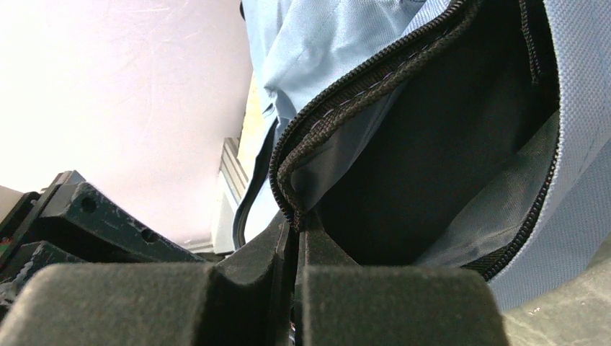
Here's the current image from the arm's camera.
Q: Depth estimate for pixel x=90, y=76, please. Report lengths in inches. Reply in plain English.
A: From where the picture was taken, pixel x=90, y=76 is about 17.8 inches away.
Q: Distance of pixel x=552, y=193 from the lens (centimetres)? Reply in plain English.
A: From the viewpoint of this photo, pixel x=552, y=193 is 10.5 centimetres away.
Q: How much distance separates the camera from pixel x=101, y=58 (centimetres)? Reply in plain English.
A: Pixel x=101, y=58 lies at roughly 44.6 centimetres from the camera.
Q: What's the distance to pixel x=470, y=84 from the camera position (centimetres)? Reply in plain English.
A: The estimated depth of pixel x=470, y=84 from the camera is 14.5 centimetres.
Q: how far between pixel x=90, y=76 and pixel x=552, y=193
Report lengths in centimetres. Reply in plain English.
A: In the real scene, pixel x=90, y=76 and pixel x=552, y=193 are separated by 55.3 centimetres, point to point.
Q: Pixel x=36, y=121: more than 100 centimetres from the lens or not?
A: No
